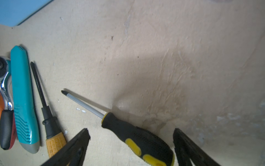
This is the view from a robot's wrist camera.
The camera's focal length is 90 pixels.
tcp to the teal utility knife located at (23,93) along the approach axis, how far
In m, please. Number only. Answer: 0.058
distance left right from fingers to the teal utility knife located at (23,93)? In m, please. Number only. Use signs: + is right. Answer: -0.160
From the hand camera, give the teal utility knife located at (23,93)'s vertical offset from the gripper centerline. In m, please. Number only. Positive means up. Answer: +0.010
